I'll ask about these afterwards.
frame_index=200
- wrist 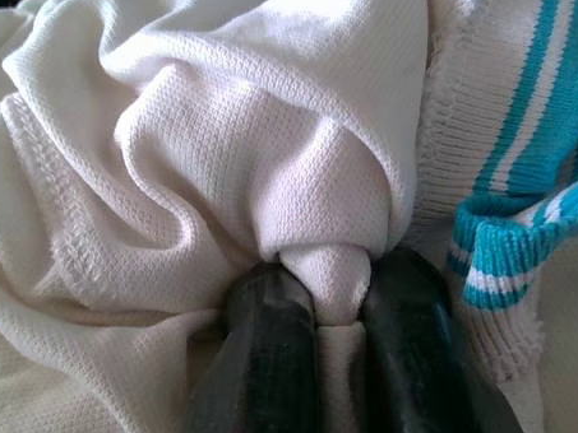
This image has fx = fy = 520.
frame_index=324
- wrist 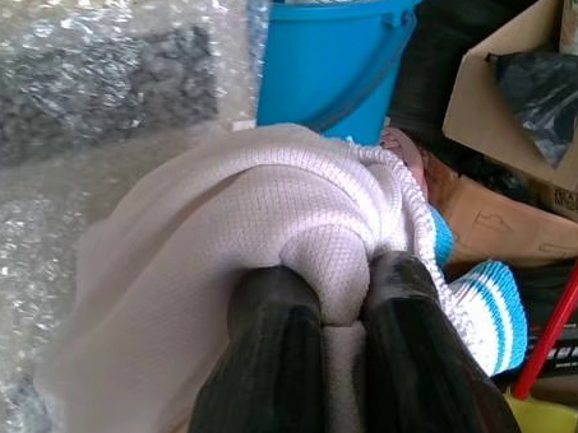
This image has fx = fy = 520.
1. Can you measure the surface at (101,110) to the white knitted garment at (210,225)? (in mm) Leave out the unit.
190
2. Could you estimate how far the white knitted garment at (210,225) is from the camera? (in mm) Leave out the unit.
89
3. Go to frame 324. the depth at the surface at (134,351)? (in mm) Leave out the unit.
104
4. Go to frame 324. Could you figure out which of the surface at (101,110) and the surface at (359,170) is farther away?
surface at (101,110)
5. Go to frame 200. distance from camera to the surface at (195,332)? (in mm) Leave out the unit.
83
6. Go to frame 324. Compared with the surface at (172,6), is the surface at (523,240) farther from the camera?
yes
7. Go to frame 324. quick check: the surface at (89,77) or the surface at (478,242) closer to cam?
surface at (89,77)
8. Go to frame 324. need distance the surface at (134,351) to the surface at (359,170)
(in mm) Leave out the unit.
57
